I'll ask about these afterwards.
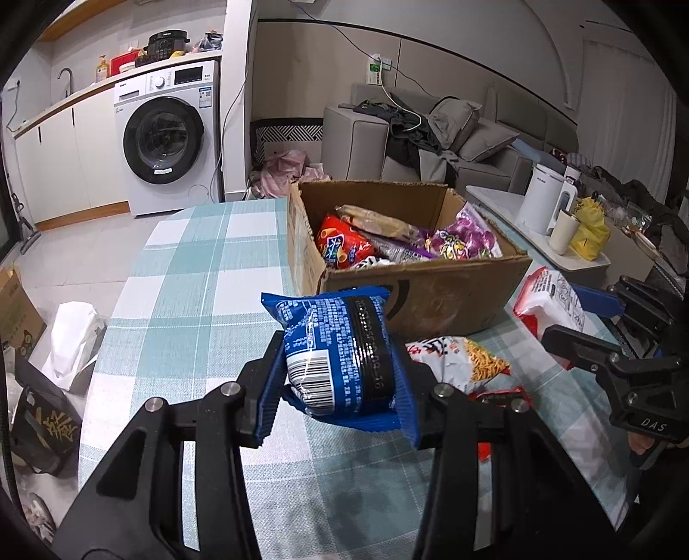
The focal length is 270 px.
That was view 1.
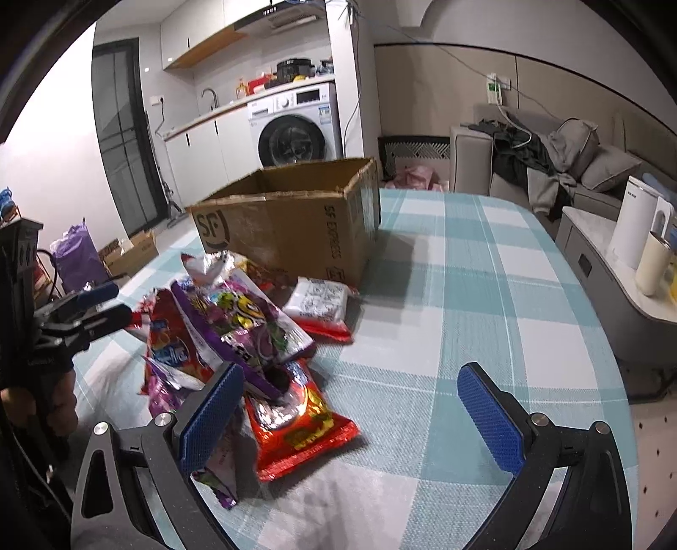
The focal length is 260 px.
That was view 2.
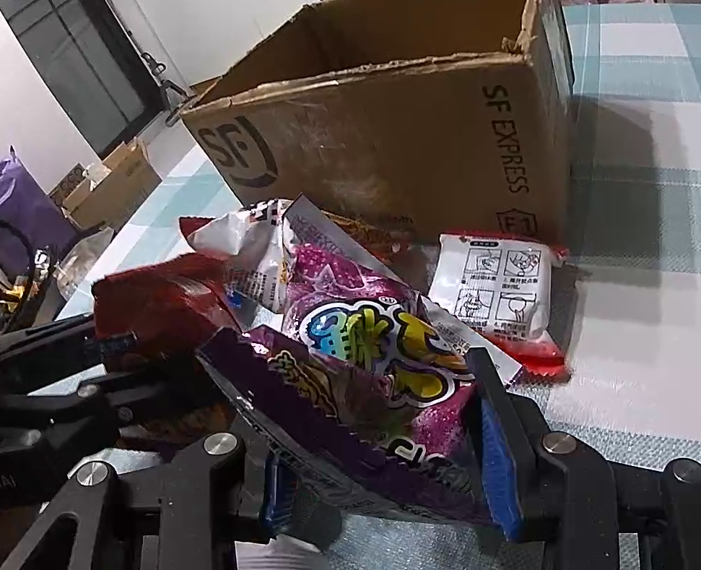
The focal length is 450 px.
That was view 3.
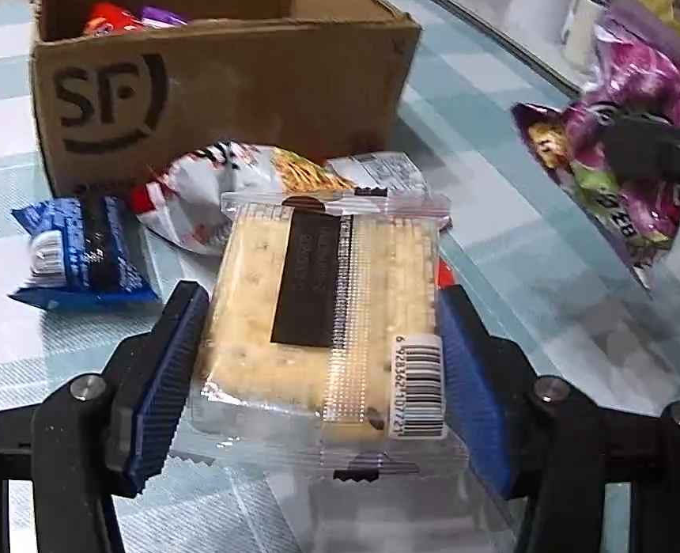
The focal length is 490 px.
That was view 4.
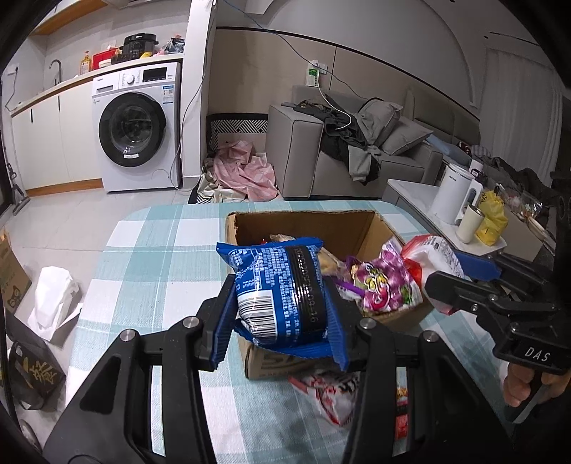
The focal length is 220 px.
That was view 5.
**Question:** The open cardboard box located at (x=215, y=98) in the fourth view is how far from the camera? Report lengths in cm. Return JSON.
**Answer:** {"result_cm": 21.5}

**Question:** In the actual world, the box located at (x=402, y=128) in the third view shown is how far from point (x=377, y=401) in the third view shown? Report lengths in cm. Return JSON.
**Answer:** {"result_cm": 11.6}

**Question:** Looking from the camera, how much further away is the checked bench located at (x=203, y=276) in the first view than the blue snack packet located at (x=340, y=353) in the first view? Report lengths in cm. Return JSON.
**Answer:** {"result_cm": 18.7}

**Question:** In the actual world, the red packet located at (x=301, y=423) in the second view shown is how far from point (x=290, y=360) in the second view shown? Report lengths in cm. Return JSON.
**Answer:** {"result_cm": 4.9}

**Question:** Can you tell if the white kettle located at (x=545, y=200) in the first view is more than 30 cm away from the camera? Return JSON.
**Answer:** {"result": true}

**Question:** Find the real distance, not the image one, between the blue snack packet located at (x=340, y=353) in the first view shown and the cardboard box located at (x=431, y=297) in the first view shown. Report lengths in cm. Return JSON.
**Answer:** {"result_cm": 11.2}

